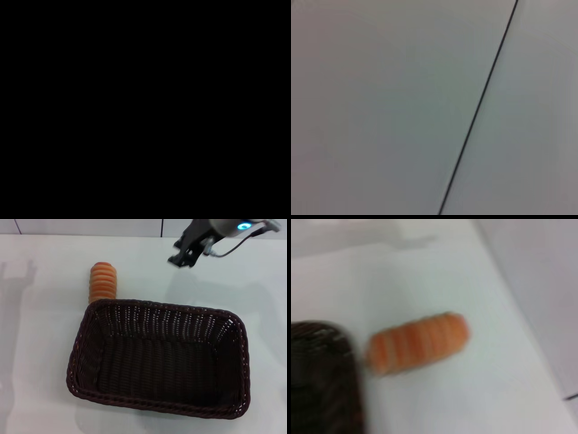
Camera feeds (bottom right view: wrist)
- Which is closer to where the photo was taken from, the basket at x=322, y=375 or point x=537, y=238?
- the basket at x=322, y=375
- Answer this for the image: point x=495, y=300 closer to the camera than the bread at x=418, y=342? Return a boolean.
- false
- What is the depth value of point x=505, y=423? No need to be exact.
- approximately 36 cm
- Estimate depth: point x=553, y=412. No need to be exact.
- approximately 39 cm
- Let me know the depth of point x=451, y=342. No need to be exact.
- approximately 37 cm
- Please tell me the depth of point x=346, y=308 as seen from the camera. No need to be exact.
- approximately 40 cm
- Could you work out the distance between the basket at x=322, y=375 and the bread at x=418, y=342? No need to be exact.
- approximately 13 cm
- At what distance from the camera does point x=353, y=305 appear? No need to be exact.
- approximately 40 cm
